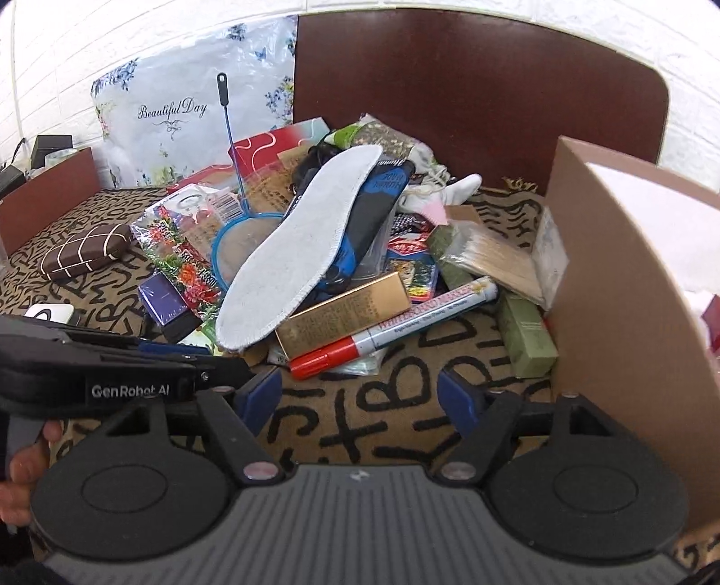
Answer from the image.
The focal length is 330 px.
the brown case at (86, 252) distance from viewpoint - 28.3 cm.
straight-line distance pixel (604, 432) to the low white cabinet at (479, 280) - Low white cabinet not found.
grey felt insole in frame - True.
